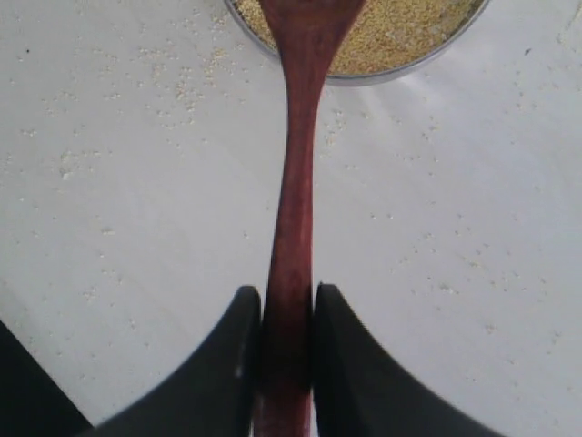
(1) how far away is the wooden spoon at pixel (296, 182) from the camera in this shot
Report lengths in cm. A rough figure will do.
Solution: 11 cm
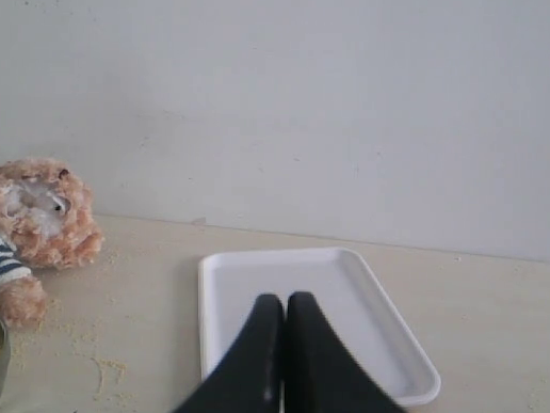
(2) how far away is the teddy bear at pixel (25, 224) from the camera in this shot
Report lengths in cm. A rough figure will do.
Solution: 55 cm
